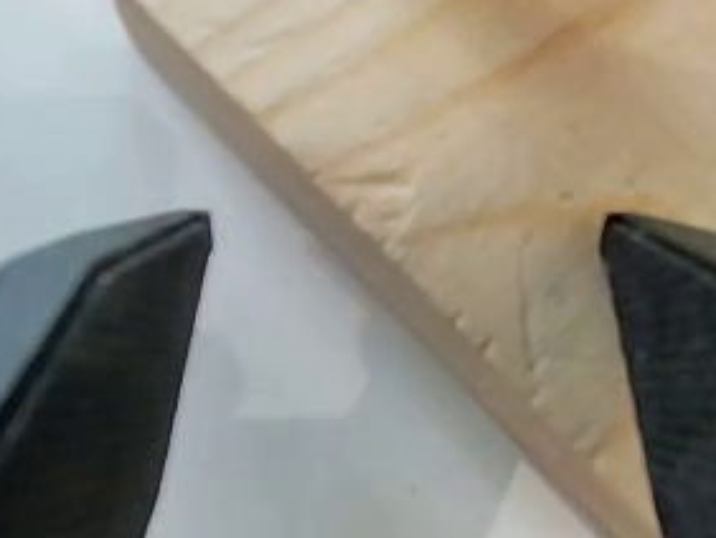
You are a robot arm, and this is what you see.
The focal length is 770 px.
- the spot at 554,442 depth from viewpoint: 10.5 cm
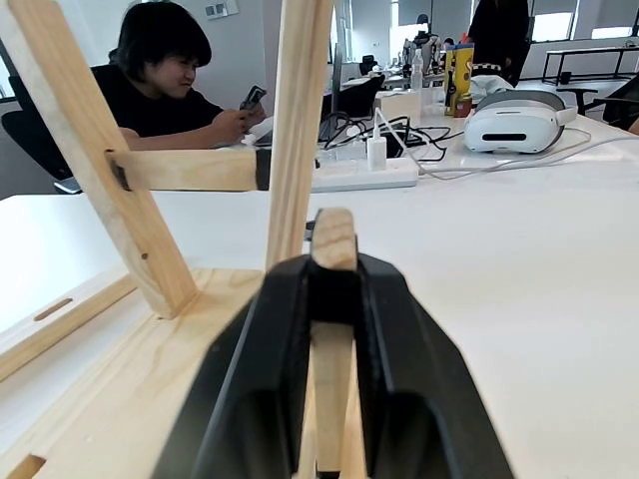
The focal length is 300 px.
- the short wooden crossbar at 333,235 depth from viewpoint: 8.8 cm
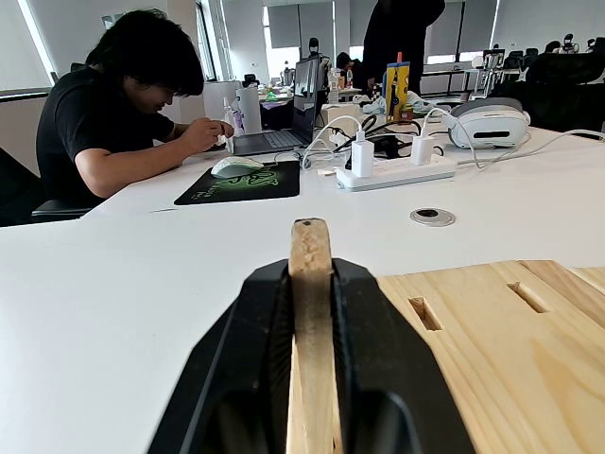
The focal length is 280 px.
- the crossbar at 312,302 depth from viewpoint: 8.7 cm
